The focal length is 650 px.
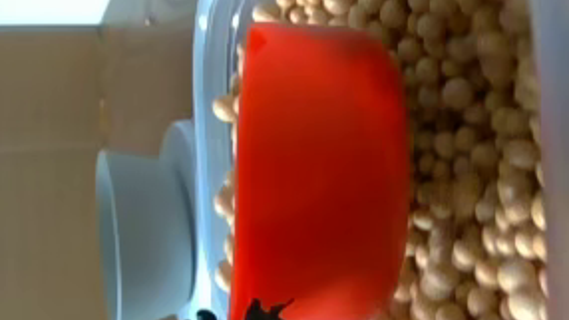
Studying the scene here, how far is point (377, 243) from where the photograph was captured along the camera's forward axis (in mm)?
117

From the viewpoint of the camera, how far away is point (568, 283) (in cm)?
7.5

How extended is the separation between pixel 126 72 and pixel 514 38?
2.654 ft

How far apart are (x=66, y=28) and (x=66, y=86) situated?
0.107 meters

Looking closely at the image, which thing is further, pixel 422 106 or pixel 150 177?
pixel 150 177

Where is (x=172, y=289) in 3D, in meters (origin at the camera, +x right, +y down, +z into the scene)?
(-0.067, 0.076, 0.376)

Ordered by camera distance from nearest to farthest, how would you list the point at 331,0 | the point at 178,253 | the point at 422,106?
the point at 422,106 → the point at 331,0 → the point at 178,253

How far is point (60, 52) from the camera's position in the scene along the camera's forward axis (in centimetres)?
114.4

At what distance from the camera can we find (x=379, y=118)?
4.65 inches

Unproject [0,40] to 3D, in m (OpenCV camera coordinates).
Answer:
(-0.510, -0.214, 1.108)

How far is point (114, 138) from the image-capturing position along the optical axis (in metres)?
1.044

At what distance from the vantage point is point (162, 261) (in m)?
0.368

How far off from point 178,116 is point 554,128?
518 mm

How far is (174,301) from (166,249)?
0.036 metres

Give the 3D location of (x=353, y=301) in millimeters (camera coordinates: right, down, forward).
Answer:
(12, 25, 118)

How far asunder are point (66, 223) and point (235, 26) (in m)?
1.024

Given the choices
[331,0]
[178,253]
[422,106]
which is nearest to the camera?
[422,106]

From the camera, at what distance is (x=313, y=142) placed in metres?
0.113

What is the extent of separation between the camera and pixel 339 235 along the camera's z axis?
11.3 cm

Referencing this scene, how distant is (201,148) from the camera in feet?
0.703

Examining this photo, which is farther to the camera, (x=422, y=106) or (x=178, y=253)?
(x=178, y=253)

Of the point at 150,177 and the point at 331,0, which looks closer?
the point at 331,0
